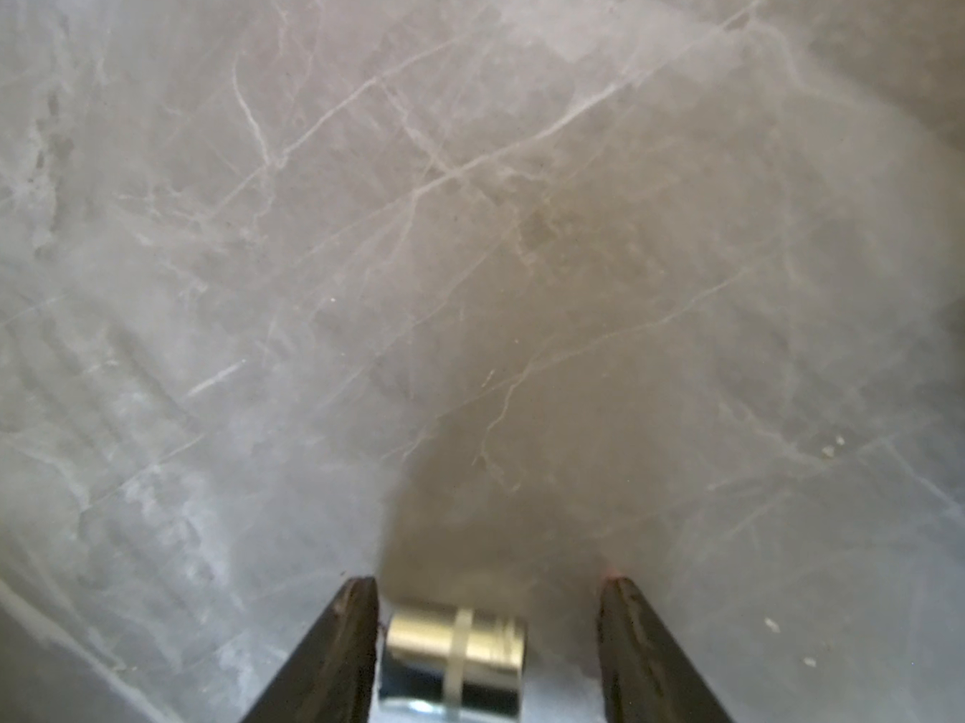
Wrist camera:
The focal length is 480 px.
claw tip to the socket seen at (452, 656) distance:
1 centimeter
